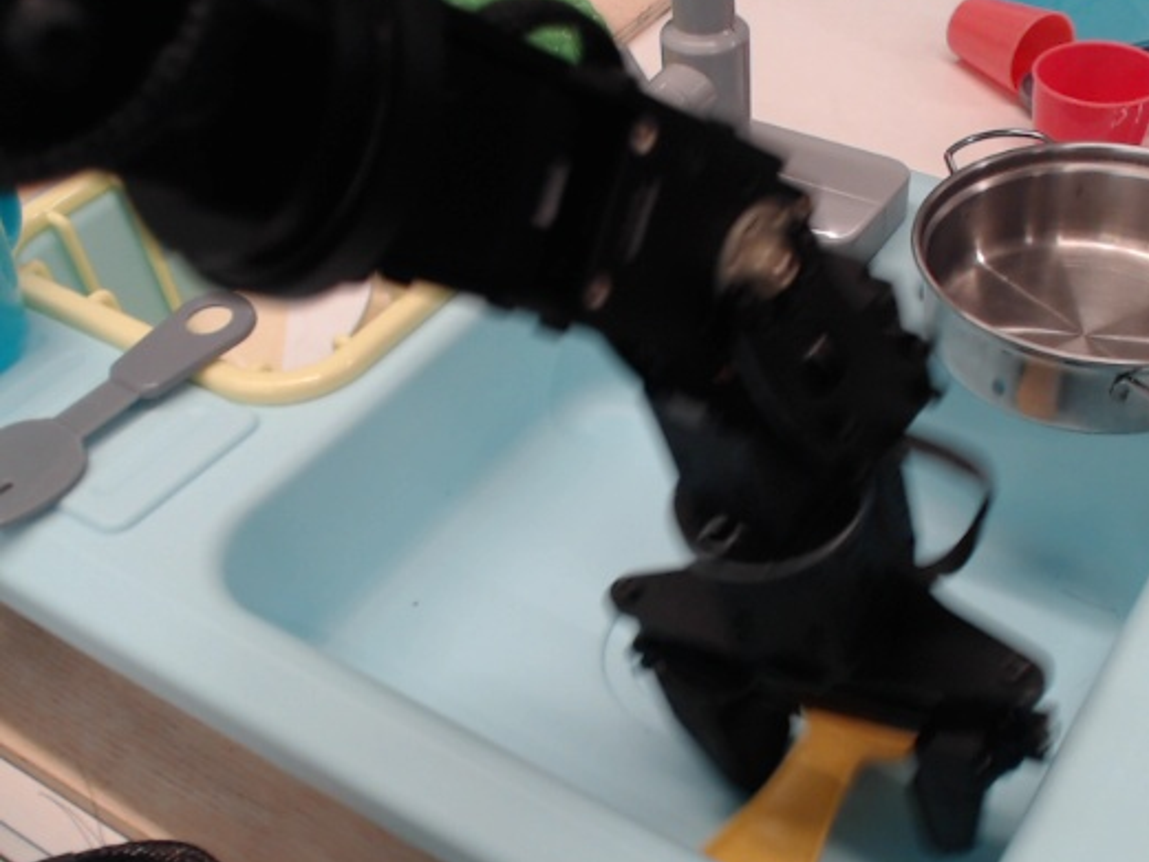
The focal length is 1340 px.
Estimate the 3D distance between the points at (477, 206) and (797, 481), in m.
0.100
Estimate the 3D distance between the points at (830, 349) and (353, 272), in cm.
9.9
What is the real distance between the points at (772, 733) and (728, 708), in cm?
3.1
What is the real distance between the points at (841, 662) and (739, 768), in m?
0.069
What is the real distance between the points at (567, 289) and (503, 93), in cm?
2.7
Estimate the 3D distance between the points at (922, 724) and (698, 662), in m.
0.057
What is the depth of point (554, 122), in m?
0.176
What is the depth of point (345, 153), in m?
0.142
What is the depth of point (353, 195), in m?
0.143
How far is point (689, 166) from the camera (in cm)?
18.8
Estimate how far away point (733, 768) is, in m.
0.342
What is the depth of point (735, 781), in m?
0.348
